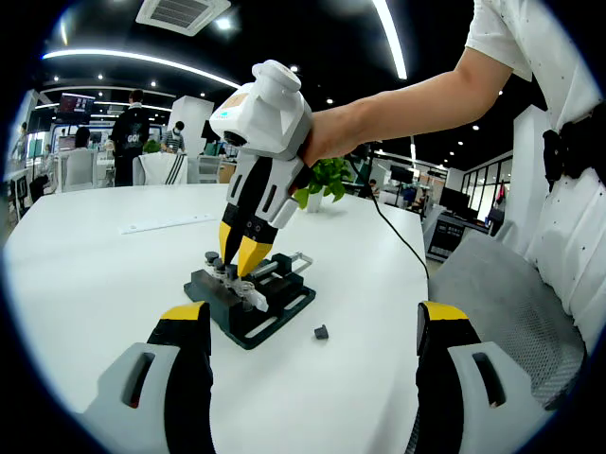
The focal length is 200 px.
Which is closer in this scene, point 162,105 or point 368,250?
point 368,250

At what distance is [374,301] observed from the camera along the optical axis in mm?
305

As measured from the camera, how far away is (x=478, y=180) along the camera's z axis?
4.38 meters

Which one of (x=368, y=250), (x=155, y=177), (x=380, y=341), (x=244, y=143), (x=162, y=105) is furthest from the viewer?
(x=162, y=105)

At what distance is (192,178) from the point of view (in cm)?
106.7

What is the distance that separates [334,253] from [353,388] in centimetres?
34.8

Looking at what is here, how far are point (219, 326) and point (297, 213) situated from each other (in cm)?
65.4

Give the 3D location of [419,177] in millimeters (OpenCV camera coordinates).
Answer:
(3462, -1316, 5508)

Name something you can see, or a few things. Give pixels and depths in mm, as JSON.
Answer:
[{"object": "vise", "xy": [254, 300], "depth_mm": 202}]

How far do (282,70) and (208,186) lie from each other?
108.6 centimetres

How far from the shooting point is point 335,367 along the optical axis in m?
0.17

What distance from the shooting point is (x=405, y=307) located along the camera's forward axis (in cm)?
29.1

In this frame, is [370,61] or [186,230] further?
[370,61]

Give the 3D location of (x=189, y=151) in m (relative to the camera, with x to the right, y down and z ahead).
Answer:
(-3.321, -1.869, 4.595)

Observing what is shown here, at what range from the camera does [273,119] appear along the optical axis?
14.7 cm

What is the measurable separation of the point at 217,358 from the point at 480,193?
6368 mm

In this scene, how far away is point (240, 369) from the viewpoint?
14.3cm

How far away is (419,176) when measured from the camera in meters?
5.49
